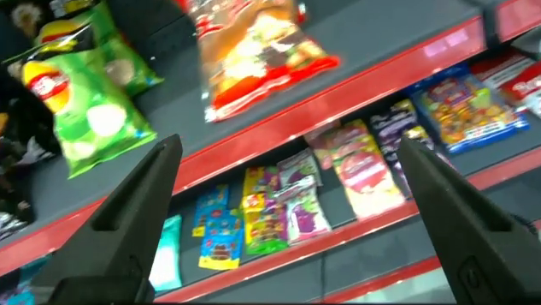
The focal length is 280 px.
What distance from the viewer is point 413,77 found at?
335 mm

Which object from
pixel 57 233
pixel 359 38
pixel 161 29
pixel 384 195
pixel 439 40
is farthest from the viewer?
pixel 384 195

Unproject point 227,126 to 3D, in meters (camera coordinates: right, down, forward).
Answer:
(-0.056, -0.033, 0.368)

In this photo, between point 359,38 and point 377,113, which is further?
point 377,113

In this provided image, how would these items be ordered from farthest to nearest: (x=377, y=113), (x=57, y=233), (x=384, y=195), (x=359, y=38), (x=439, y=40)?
(x=377, y=113), (x=384, y=195), (x=57, y=233), (x=359, y=38), (x=439, y=40)

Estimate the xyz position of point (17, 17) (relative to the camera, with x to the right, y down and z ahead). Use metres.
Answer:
(-0.404, -0.215, 0.459)

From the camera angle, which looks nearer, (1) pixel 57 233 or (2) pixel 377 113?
(1) pixel 57 233

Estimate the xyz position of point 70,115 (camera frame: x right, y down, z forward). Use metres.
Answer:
(-0.285, -0.053, 0.404)

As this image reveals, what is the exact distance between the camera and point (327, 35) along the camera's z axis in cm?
40.0

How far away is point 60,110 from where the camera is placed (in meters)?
0.399

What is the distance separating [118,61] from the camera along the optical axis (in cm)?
49.2

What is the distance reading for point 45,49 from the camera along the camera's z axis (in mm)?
392

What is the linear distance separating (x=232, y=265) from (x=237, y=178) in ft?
0.826

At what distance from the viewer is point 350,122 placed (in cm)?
78.9

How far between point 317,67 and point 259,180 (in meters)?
0.495

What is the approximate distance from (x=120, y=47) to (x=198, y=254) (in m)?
0.530

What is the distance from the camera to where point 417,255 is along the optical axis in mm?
899

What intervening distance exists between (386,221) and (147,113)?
0.552 meters

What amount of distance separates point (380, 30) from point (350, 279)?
814mm

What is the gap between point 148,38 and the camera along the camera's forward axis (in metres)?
0.542

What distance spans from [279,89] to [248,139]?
0.075 m

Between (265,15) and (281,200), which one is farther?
(281,200)

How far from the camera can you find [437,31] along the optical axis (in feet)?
1.059
